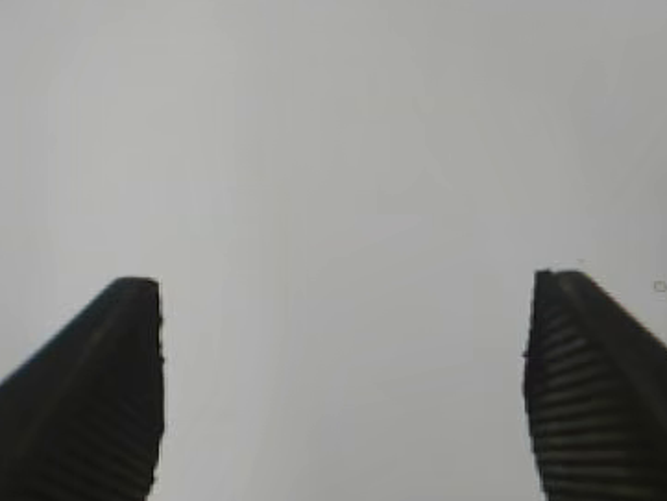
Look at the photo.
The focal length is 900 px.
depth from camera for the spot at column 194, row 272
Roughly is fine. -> 406mm.
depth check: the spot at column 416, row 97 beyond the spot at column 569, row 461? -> Yes.
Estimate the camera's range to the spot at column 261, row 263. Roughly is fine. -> 409mm.
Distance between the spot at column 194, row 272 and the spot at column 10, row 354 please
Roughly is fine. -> 81mm.
